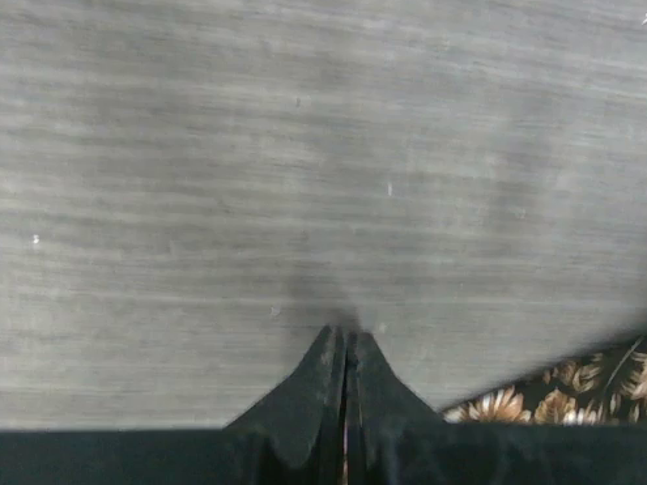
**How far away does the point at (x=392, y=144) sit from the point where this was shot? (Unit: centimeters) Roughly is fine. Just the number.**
14

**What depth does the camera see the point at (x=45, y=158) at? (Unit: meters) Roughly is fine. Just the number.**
0.13

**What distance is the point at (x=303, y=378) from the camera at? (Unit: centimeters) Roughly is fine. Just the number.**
10

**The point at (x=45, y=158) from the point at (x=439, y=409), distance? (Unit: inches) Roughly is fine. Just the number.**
5

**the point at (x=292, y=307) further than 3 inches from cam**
Yes

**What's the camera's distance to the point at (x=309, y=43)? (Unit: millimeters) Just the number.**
131

